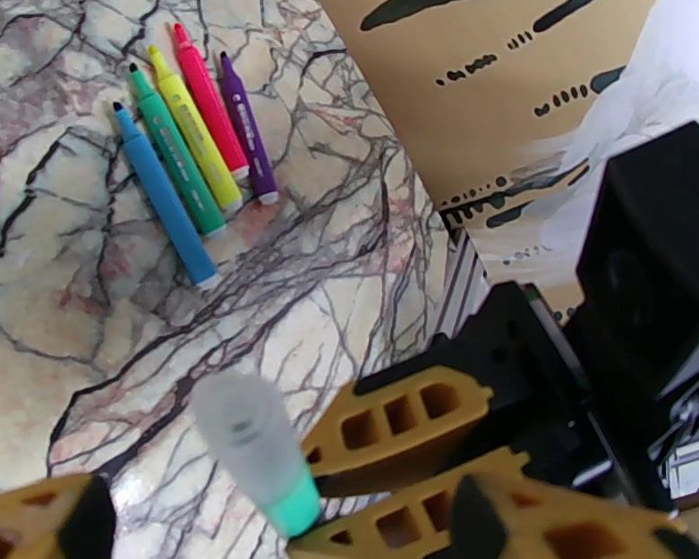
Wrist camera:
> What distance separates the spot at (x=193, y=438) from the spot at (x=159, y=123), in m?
~0.187 metres
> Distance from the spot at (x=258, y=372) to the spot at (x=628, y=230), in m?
~0.296 metres
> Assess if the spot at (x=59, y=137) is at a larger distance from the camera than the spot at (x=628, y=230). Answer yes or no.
yes
